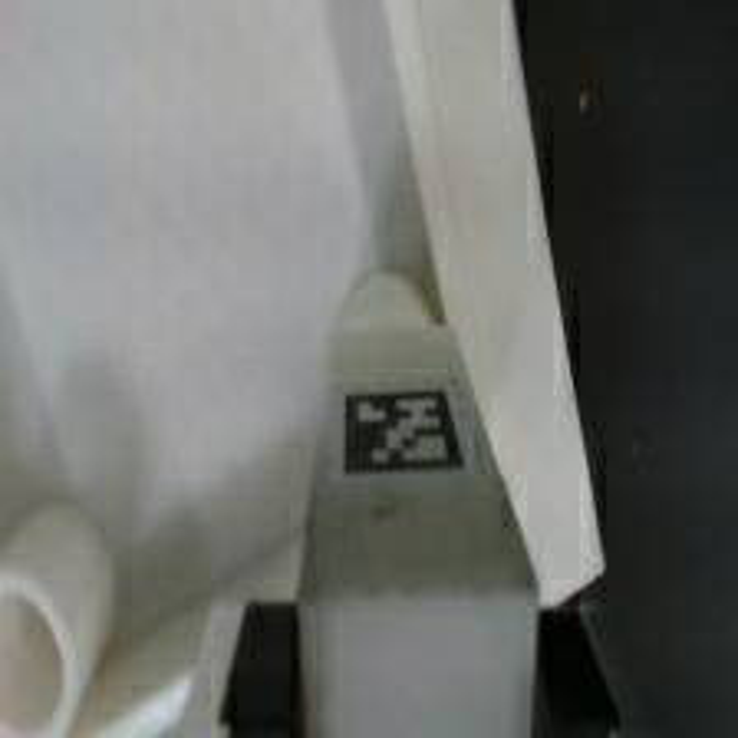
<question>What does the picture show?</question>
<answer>A blurry close-up shows a pale gripper part with a black and white square marker, a white tube at the lower left, and a dark area on the right.</answer>
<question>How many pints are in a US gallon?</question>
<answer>There are 8 pints in a US gallon.</answer>
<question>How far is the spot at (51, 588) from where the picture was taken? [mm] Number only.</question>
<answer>148</answer>
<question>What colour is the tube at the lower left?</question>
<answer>The tube is white.</answer>
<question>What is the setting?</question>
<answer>A pale surface beside a dark area</answer>
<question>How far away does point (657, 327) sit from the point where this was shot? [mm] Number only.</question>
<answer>160</answer>
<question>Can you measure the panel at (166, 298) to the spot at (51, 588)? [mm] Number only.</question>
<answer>56</answer>
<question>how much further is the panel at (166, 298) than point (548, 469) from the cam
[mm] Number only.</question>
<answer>21</answer>
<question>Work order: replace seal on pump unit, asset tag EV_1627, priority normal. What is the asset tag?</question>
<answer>The asset tag is EV_1627.</answer>
